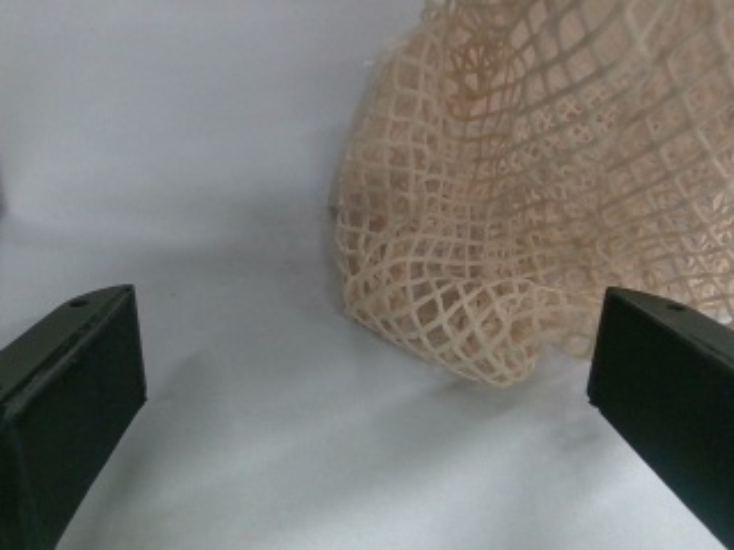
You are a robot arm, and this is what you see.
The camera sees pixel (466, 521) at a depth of 10.8 centimetres.
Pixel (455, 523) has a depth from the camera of 10.7 centimetres.
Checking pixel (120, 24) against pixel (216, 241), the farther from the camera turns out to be pixel (120, 24).
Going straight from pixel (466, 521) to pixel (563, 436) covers 3.4 centimetres.
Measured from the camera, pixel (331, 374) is 12.0 centimetres away.
